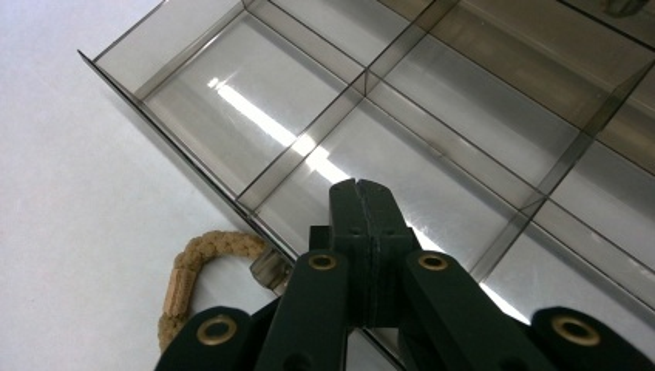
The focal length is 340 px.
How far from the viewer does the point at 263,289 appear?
0.382ft

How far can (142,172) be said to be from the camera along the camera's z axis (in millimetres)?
134

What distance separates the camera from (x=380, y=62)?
0.143 meters

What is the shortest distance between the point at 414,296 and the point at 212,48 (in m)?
0.139

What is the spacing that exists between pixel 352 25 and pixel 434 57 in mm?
39

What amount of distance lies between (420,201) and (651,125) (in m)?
0.090

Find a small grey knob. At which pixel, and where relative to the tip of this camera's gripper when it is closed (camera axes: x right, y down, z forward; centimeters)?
(266, 268), offset (-2.7, 1.8, -1.1)

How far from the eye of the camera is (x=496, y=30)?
14.3 cm

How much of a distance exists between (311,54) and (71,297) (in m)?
0.132

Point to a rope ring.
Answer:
(190, 268)

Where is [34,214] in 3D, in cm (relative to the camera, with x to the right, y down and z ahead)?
(-11.5, 1.1, 13.2)

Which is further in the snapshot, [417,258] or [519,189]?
[519,189]

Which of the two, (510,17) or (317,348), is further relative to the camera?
(510,17)

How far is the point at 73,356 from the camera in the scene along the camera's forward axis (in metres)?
0.114

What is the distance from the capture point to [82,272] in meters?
0.123

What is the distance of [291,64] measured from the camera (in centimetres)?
14.6

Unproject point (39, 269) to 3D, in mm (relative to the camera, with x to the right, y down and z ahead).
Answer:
(-107, 32, 124)

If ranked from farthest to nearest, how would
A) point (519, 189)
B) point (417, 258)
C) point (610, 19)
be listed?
point (519, 189), point (610, 19), point (417, 258)

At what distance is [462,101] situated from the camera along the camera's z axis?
0.134m
